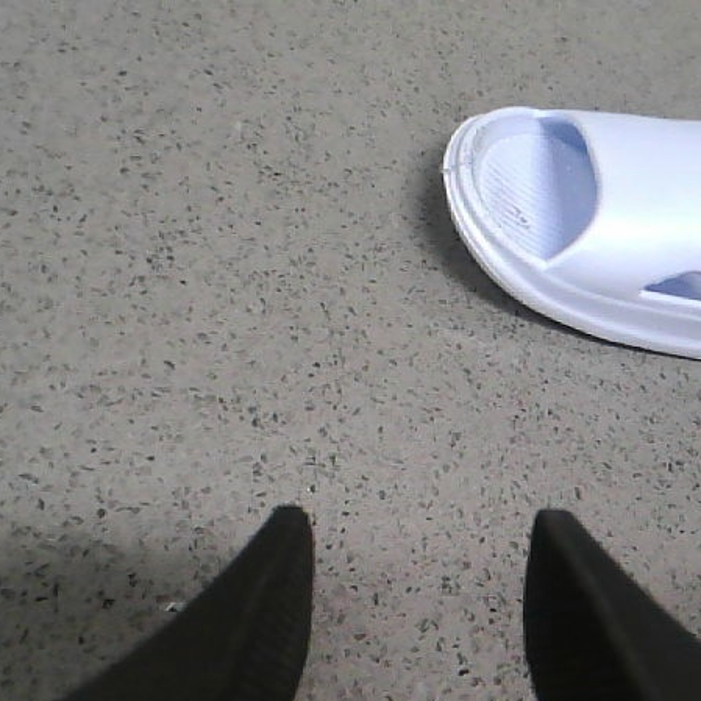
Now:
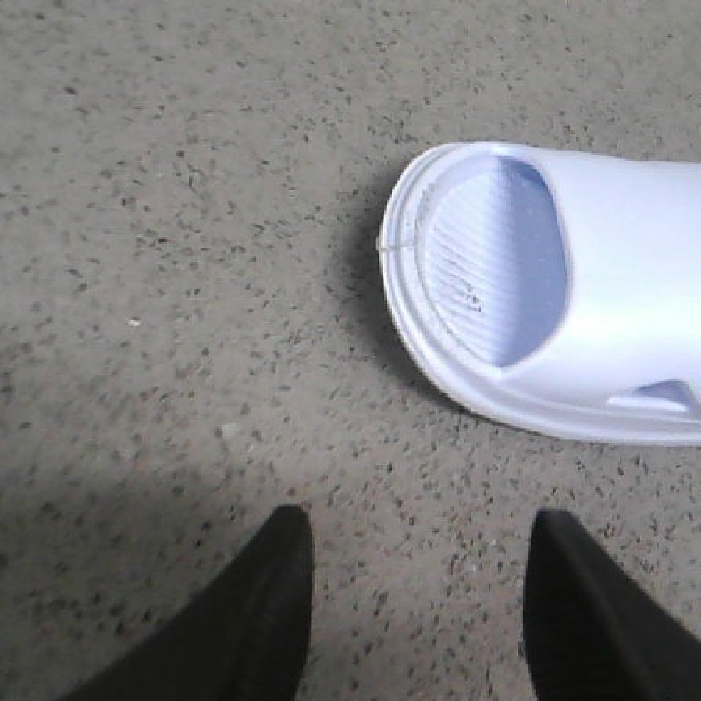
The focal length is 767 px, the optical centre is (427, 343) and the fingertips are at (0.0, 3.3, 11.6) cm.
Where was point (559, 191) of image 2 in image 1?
[590, 136]
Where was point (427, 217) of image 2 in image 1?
[481, 151]
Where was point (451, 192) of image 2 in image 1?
[501, 142]
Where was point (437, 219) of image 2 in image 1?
[490, 158]
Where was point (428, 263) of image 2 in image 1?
[483, 184]
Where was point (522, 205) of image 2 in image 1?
[562, 162]
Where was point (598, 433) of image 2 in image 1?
[637, 333]
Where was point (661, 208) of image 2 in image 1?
[678, 146]
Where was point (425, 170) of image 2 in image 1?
[478, 120]
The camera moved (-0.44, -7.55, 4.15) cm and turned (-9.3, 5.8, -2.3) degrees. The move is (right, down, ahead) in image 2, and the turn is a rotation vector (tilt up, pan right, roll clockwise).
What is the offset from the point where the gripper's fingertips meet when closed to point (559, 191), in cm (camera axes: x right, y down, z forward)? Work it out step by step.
Match in image 1: (590, 136)
Lens distortion: small
With the camera's turn undone = (590, 136) rotated by (9.3, -5.8, 2.3) degrees = (528, 6)
Parallax in y = 6 − 191 = -185 px
Pixels from centre = 6 − 343 = -337 px
Depth = (focal length × move down − pixels from centre × move ahead) / parallax = (767 × (-7.55) − (-337) × 4.15) / (-185) = (-5790.85 − (-1398.55)) / (-185) = -4392.3 / (-185) = 23.7 cm
Right of the camera = (x − centre x) × depth / focal length = (559 − 427) × 23.7 / 767 = 4.1 cm
Down from the camera = (y − centre y) × depth / focal length = (191 − 343) × 23.7 / 767 = -4.7 cm
Offset = (right, down, depth) − fingertips = (4.1, -4.7, 23.7) − (0.0, 3.3, 11.6) = (4.1, -8.0, 12.1) cm
Would the fingertips close on that exact spot? no
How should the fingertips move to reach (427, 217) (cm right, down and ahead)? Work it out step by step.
Match in image 1: (481, 151)
Lens distortion: small
With the camera's turn undone = (481, 151) rotated by (9.3, -5.8, 2.3) degrees = (415, 13)
Parallax in y = 13 − 217 = -204 px
Pixels from centre = 13 − 343 = -330 px
Depth = (focal length × move down − pixels from centre × move ahead) / parallax = (767 × (-7.55) − (-330) × 4.15) / (-204) = (-5790.85 − (-1369.5)) / (-204) = -4421.35 / (-204) = 21.7 cm
Right of the camera = (x − centre x) × depth / focal length = (427 − 427) × 21.7 / 767 = 0.0 cm
Down from the camera = (y − centre y) × depth / focal length = (217 − 343) × 21.7 / 767 = -3.6 cm
Offset = (right, down, depth) − fingertips = (0.0, -3.6, 21.7) − (0.0, 3.3, 11.6) = (0.0, -6.9, 10.1) cm
Would the fingertips close on that exact spot? no
